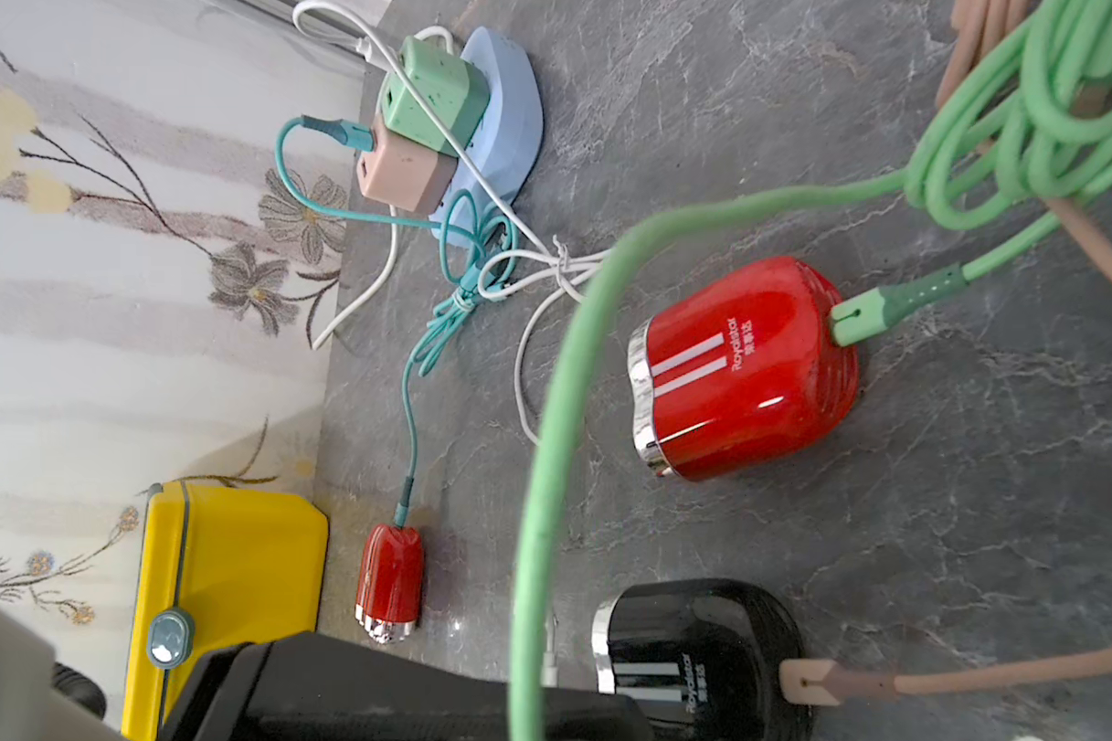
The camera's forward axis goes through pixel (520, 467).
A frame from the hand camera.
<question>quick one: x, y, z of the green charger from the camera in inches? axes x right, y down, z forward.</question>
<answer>(-1.8, -7.0, 12.7)</answer>
